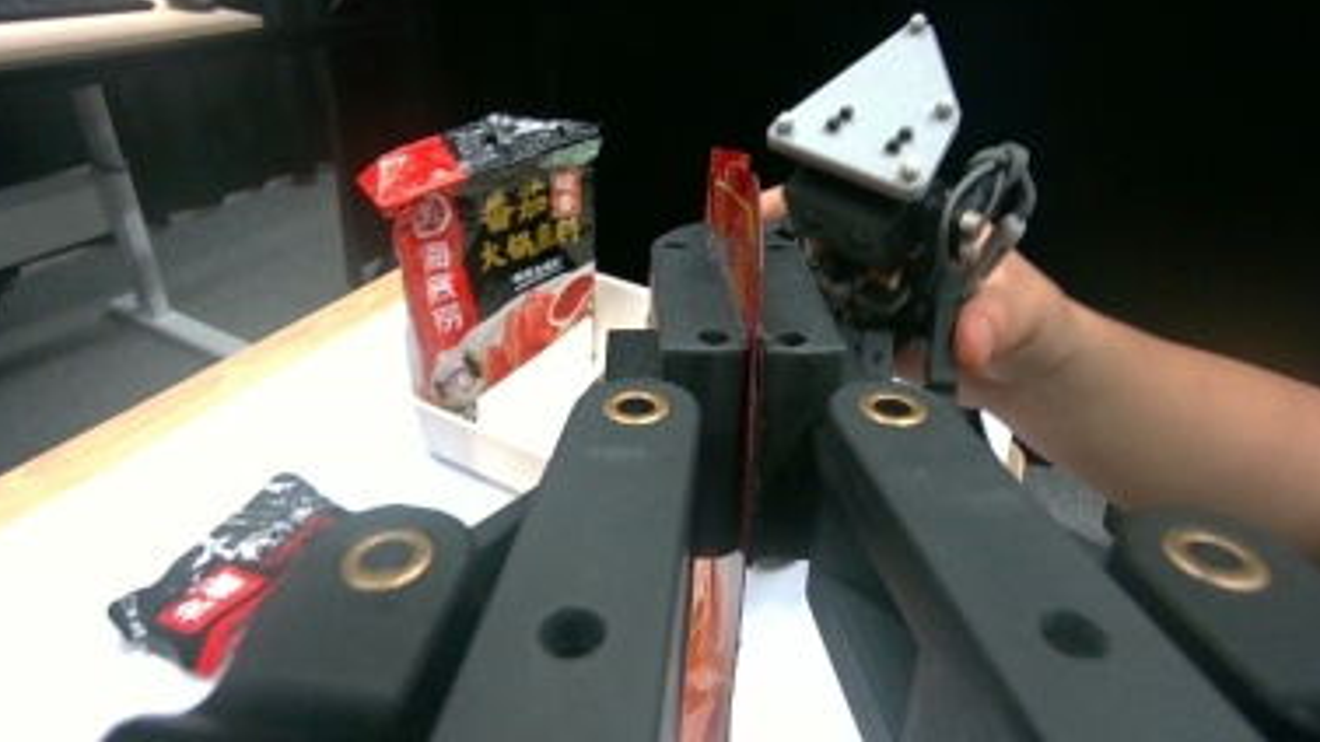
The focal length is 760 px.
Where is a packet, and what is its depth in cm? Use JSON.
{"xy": [481, 190], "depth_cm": 44.3}
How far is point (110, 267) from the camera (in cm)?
204.9
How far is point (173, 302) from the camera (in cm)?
188.4
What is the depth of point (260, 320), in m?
1.849
